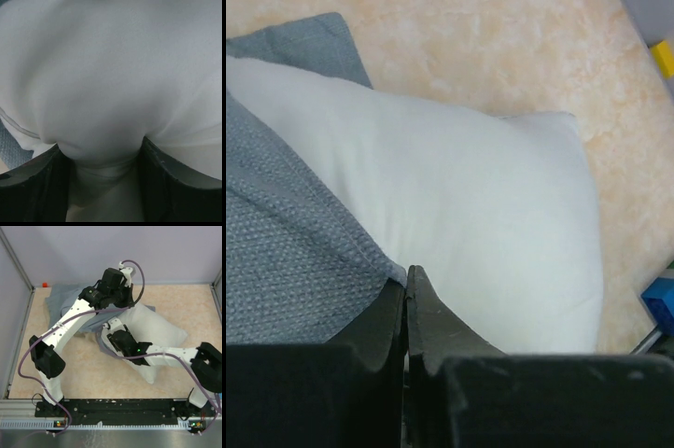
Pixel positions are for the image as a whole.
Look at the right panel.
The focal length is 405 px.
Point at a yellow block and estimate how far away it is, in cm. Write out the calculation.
Position in the image: (666, 58)
Endpoints: (657, 43), (673, 75)
Size in the image = √((673 − 657)² + (75 − 43)²) = 36 px
Actual size ≈ 5.2 cm
Depth = focal length × actual size ÷ size in the image = 405 × 5.2 ÷ 36 = 58.5 cm
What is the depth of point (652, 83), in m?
0.543
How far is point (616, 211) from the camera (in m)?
0.516
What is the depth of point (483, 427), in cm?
3.0
